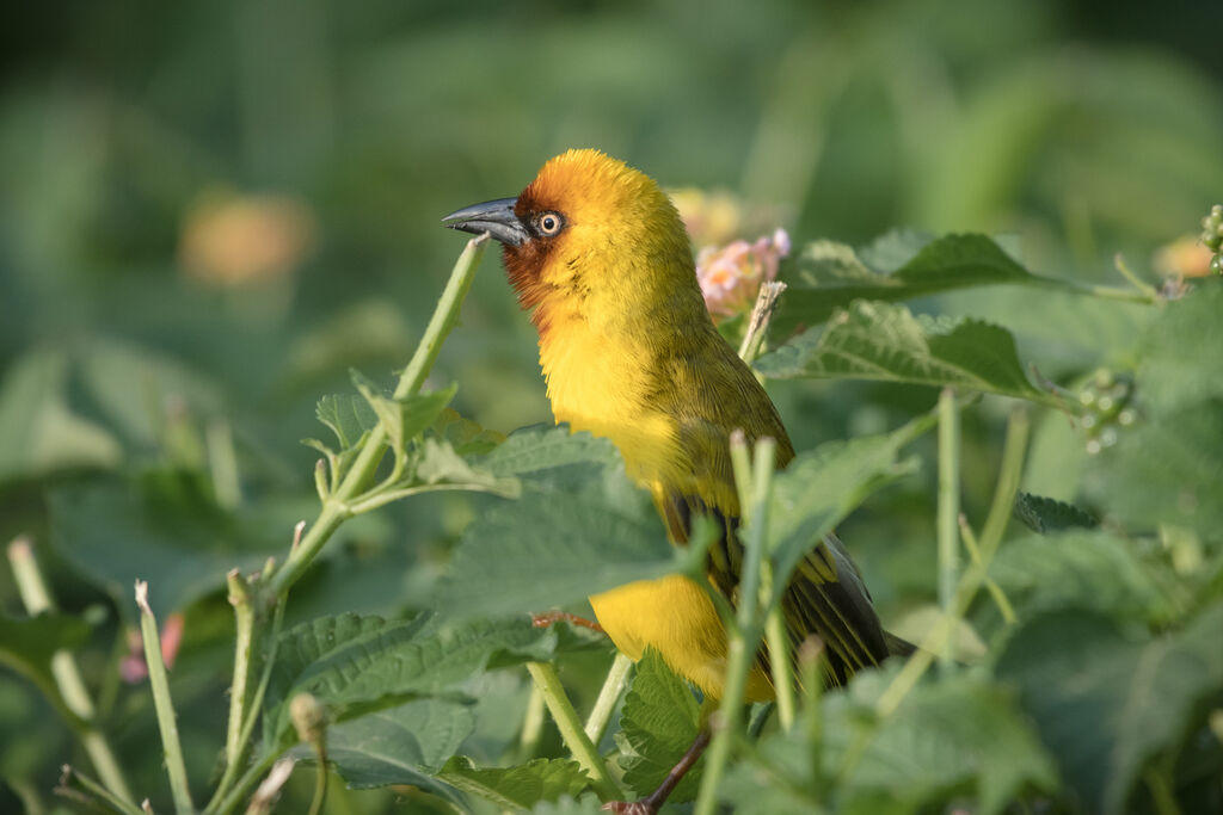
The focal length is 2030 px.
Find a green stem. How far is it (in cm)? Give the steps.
Pixel: (379, 433)
Opposite edges: (282, 597), (487, 238)
Size in the image = sqrt((487 - 282)**2 + (597 - 238)**2) = 413 px
True size ~ 6.5 cm
Distance = focal length * true size / size in the image = 2030 * 6.5 / 413 = 31.9 cm
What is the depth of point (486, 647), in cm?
32.3
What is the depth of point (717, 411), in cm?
44.9
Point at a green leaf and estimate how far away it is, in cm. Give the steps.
Pixel: (392, 661)
Opposite edges: (269, 683), (567, 631)
Size in the image = sqrt((567 - 269)**2 + (683 - 631)**2) = 303 px
True size ~ 4.9 cm
Distance = focal length * true size / size in the image = 2030 * 4.9 / 303 = 32.8 cm
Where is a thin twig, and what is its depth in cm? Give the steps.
Pixel: (950, 512)
Opposite edges: (947, 668), (950, 388)
Size in the image = sqrt((950 - 947)**2 + (668 - 388)**2) = 280 px
True size ~ 4.2 cm
Distance = focal length * true size / size in the image = 2030 * 4.2 / 280 = 30.4 cm
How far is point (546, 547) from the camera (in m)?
0.301
